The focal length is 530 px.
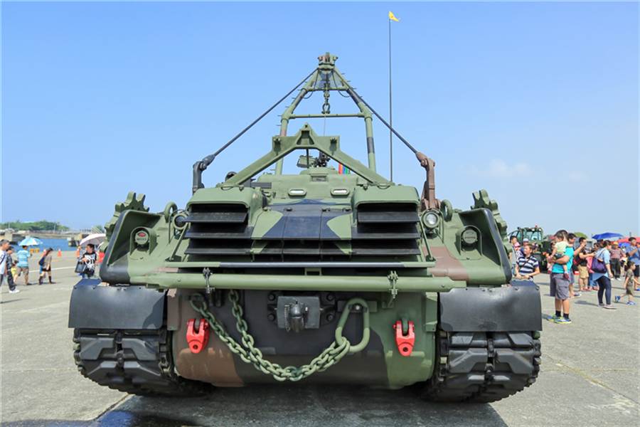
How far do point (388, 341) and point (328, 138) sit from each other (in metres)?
2.47

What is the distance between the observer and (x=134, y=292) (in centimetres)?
421

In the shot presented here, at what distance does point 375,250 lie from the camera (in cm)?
396

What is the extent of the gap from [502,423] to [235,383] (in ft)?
7.55

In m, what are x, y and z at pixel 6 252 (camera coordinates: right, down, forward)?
(-7.32, 0.90, 12.46)

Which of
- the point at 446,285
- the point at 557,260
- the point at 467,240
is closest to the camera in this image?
the point at 446,285

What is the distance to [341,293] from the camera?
3.97 meters

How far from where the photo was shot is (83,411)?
4828 millimetres

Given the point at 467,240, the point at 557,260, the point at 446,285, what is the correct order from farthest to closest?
the point at 557,260 > the point at 467,240 > the point at 446,285

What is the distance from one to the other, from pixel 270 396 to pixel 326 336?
5.24 feet

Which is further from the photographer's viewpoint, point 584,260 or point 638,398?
point 584,260

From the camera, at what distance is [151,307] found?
164 inches

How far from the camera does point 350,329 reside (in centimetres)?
405

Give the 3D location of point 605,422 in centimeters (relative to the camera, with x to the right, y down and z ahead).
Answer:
(246, 180, 460)

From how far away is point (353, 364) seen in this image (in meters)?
4.15

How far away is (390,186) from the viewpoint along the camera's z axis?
4484 millimetres

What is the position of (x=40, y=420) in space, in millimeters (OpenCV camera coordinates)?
(-2378, 1760, 4555)

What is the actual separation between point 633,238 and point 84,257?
26.0 m

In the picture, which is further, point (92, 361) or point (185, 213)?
point (185, 213)

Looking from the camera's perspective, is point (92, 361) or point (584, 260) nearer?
point (92, 361)

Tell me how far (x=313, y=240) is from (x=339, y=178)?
2.35m

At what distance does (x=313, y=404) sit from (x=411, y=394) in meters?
1.01

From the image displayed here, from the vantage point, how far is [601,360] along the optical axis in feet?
23.0
